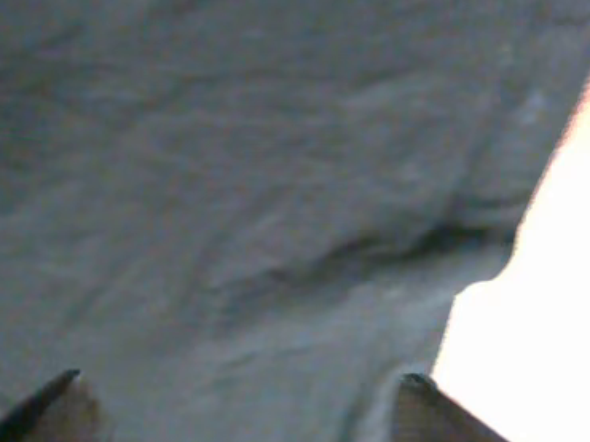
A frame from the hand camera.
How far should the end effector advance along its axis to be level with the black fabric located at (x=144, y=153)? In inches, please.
Still 5.9in.
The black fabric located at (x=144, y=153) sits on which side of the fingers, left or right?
The black fabric located at (x=144, y=153)? left.
